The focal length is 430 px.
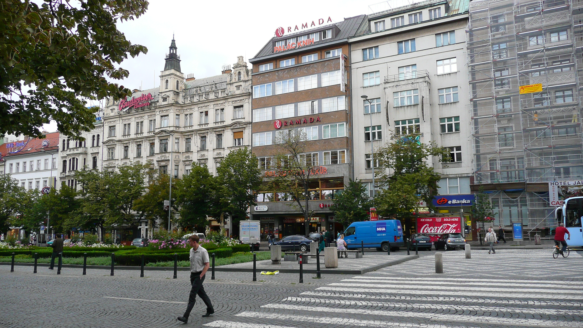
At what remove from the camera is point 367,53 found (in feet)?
158

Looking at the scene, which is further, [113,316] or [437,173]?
[437,173]

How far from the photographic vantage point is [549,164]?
3559cm

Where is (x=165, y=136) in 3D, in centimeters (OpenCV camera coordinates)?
(-1726, -374, 5962)

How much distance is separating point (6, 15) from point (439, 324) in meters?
8.60

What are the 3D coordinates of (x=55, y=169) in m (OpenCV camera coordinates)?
(-39.03, 0.88, 71.69)

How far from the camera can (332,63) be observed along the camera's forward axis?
4784 centimetres

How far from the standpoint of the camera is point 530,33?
37594 millimetres

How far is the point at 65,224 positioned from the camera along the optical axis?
176ft

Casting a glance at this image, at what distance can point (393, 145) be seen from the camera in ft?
127

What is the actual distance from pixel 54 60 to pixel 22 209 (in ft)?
202

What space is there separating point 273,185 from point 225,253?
20404 mm

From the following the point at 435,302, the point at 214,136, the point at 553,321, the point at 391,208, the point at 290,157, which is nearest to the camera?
the point at 553,321

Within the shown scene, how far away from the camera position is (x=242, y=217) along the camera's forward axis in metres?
46.2

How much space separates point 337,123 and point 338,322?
3937 centimetres

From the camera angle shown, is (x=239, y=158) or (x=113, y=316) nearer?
(x=113, y=316)

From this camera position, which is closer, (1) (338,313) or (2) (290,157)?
(1) (338,313)

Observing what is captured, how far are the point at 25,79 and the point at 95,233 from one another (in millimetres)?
55555

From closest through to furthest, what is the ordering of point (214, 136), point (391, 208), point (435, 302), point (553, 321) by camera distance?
point (553, 321) < point (435, 302) < point (391, 208) < point (214, 136)

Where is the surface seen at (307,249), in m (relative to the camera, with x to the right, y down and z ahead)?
(1.22, 6.54, 33.31)

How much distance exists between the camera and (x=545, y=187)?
36.1m

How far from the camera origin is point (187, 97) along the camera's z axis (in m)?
59.9

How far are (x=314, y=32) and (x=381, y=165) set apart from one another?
1952cm
